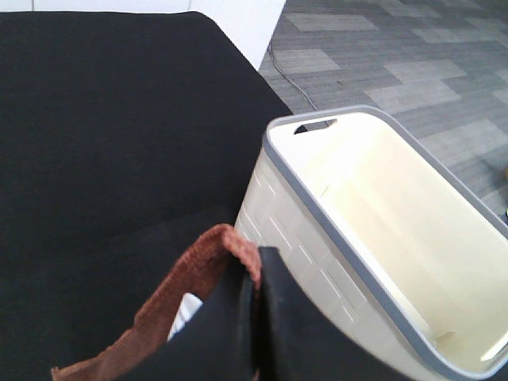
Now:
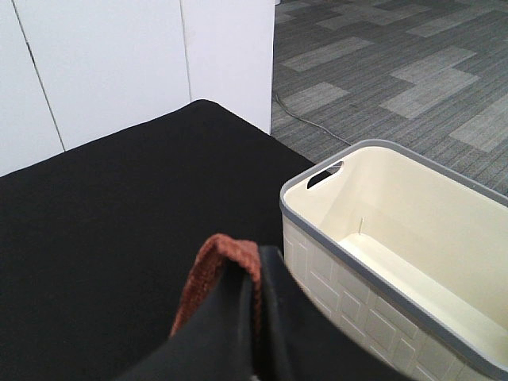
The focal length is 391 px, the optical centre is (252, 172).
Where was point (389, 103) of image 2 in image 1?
[373, 92]
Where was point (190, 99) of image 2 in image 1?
[188, 8]
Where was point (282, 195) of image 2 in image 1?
[269, 130]
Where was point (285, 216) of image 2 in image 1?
[265, 154]
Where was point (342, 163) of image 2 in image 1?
[335, 120]
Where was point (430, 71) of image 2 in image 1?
[420, 75]
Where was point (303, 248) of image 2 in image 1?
[271, 192]
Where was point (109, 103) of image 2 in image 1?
out of view
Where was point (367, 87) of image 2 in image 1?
[358, 70]
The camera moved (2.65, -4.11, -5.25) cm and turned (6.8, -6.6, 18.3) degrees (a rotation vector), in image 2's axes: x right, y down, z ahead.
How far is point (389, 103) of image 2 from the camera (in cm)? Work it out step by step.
In image 1: (373, 92)
Lens distortion: small
Without the rotation = (373, 92) rotated by (-6.8, 6.6, -18.3) degrees = (395, 95)
Disparity in y = 95 − 103 = -8 px, too small to triangulate
Depth ≈ 259.2 cm
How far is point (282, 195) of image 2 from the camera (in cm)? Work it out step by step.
In image 1: (269, 130)
Lens distortion: small
Without the rotation = (269, 130) rotated by (-6.8, 6.6, -18.3) degrees = (307, 165)
Disparity in y = 165 − 195 = -30 px
Pixels from centre = 165 − 172 = -7 px
Depth = (focal length × move down − pixels from centre × move ahead) ÷ disparity = (391 × (-4.11) − (-7) × (-5.25)) ÷ (-30) = (-1607.01 − 36.75) ÷ (-30) = -1643.76 ÷ (-30) = 54.8 cm
